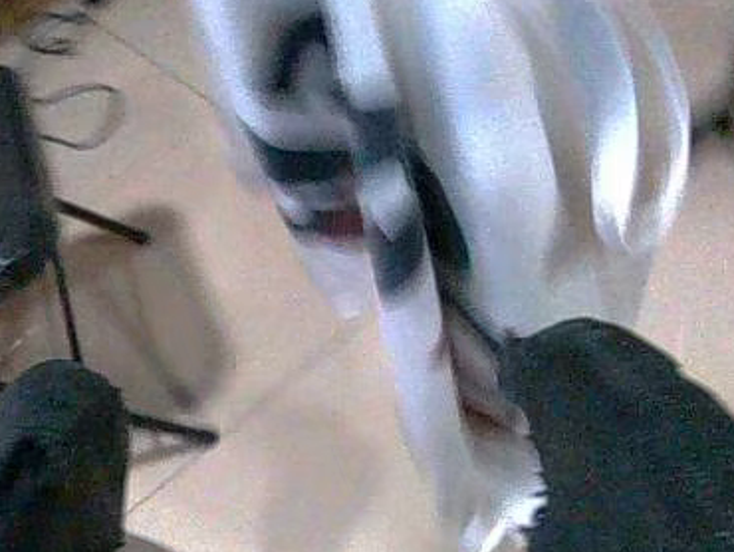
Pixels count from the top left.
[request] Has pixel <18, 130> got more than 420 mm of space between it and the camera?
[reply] yes
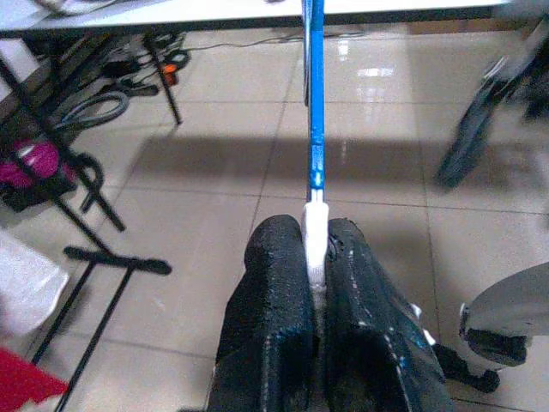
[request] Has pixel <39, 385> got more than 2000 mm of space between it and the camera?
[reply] no
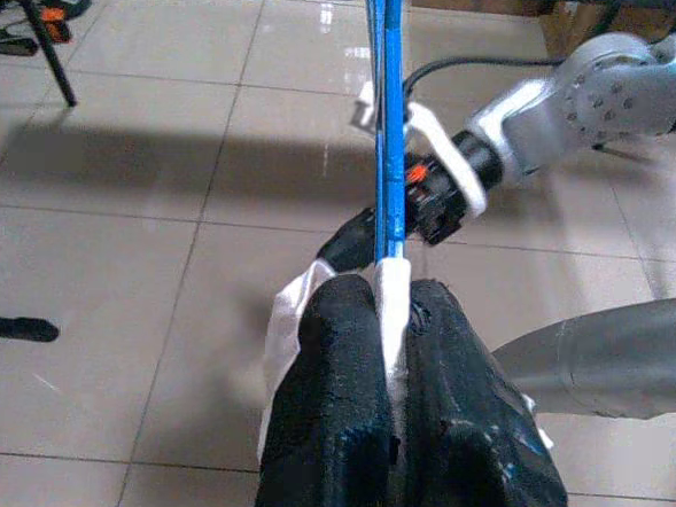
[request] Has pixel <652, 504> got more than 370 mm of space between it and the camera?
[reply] yes
